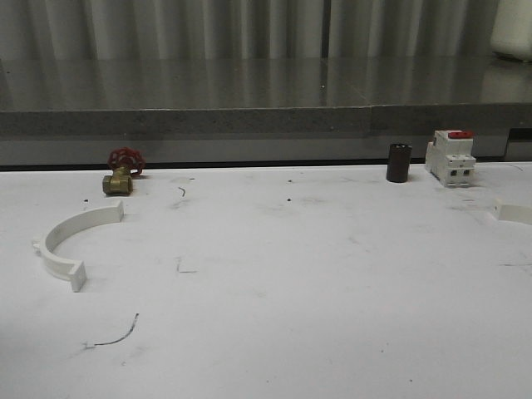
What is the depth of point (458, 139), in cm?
56.1
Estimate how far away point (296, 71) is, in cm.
126.9
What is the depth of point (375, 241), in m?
0.451
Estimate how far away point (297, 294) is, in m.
0.370
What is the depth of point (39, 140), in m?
0.640
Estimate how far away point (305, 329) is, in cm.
33.0
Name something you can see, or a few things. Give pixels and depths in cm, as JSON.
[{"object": "white object on countertop", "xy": [512, 35], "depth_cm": 101.3}, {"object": "black cylindrical capacitor", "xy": [399, 155], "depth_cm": 57.6}, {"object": "brass valve red handle", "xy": [128, 162], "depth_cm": 60.0}, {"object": "grey stone countertop", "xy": [40, 96], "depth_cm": 128.5}]
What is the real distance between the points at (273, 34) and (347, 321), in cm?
102.6
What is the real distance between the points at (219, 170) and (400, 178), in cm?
27.4
